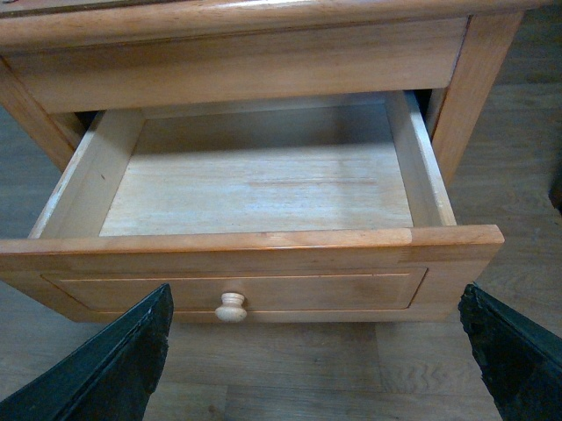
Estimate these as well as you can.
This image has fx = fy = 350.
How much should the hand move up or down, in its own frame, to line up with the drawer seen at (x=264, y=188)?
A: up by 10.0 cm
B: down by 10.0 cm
B
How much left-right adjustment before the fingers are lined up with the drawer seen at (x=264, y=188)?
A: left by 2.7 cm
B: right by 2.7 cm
A
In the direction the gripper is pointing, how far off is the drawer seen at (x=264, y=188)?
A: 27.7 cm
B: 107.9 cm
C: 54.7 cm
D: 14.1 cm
A
